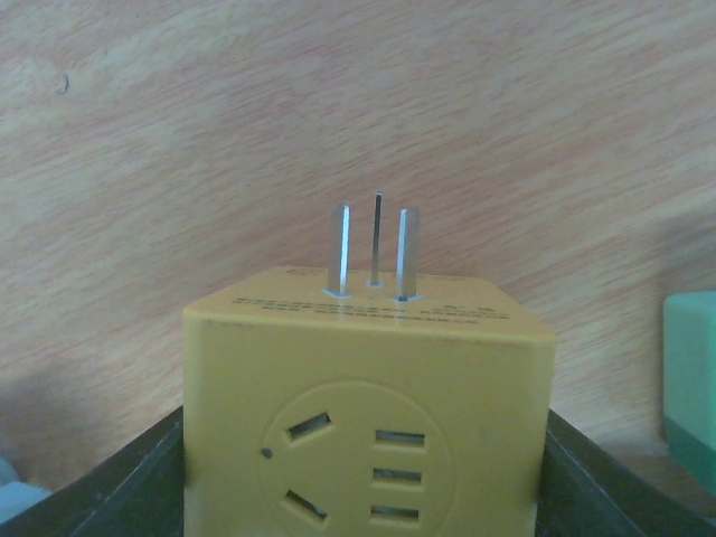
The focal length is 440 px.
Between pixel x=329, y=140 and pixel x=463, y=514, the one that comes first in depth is pixel x=463, y=514.
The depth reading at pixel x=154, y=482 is 0.065 m.
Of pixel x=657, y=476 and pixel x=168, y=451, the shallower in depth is pixel x=168, y=451.
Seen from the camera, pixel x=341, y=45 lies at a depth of 0.120 m.
